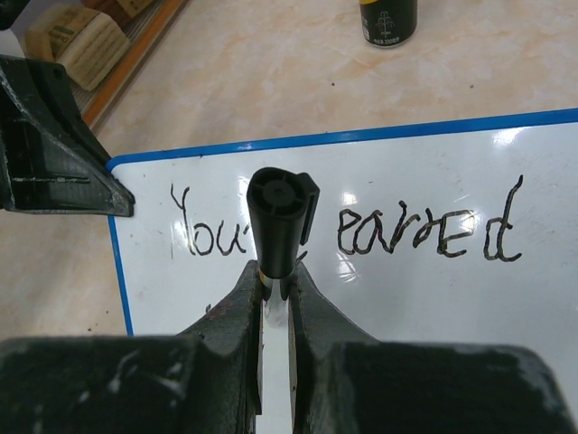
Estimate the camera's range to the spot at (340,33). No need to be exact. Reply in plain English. Maybe 421 millimetres.
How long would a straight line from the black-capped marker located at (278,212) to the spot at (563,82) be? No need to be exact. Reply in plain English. It comes to 356 millimetres.
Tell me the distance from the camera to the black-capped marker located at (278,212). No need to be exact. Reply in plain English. Maybe 74 millimetres.
